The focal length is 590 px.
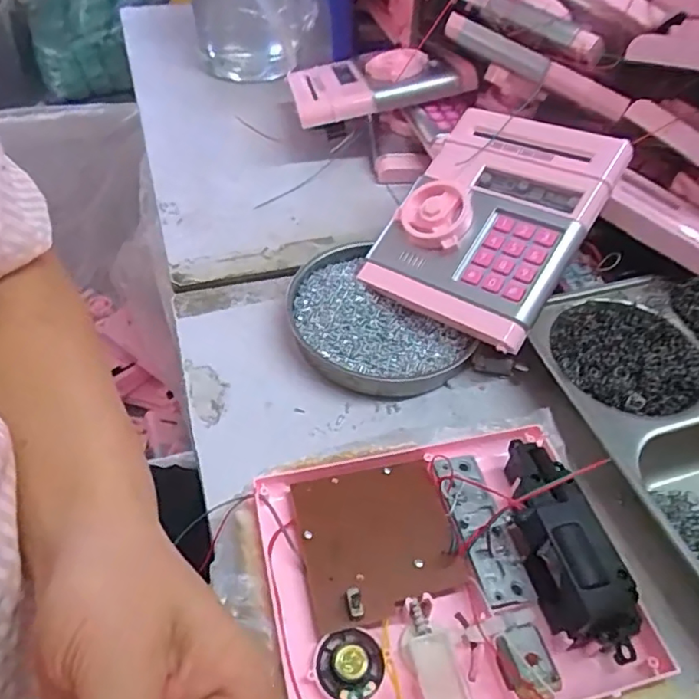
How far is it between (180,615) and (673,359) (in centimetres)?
32.9

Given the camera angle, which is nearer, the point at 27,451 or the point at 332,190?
the point at 27,451

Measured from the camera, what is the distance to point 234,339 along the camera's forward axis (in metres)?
0.419

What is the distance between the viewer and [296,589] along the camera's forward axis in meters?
0.276

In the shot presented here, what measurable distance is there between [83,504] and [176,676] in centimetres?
7.9

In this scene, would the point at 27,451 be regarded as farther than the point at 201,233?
No

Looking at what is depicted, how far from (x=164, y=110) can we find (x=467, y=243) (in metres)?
0.402

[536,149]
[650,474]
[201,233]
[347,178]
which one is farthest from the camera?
[347,178]

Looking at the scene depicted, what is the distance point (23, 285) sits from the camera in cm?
30.8

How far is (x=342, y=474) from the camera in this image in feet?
1.001

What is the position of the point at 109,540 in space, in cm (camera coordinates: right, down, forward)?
(-8.1, 6.5, 20.1)

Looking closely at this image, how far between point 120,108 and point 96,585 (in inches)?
45.01

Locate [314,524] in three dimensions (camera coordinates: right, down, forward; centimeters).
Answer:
(-1.7, 8.6, 28.9)

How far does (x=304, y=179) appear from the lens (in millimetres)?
541

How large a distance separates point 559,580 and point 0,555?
0.223 m

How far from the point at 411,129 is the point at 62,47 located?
191.8 cm

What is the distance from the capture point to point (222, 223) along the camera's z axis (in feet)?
1.631

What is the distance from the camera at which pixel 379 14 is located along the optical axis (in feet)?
2.011

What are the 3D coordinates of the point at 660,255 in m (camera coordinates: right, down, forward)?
(0.219, -0.066, 0.417)

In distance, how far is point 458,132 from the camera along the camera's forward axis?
442mm

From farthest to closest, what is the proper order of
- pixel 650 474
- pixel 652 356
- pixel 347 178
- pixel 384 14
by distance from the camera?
pixel 384 14
pixel 347 178
pixel 652 356
pixel 650 474

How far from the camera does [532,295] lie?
0.371 meters

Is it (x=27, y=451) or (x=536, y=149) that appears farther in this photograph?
(x=536, y=149)
